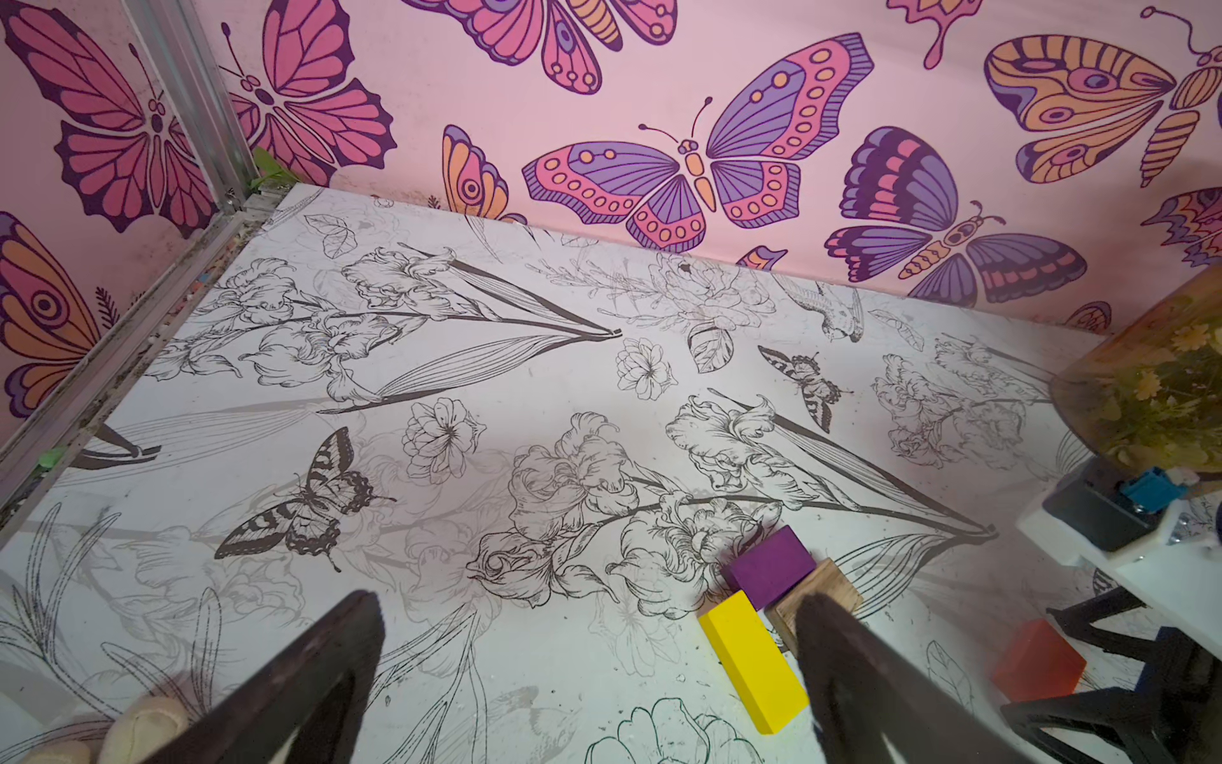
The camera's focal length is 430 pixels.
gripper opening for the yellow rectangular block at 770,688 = 3.3 cm.
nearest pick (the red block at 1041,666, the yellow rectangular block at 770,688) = The yellow rectangular block.
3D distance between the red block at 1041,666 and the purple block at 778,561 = 17.6 cm.
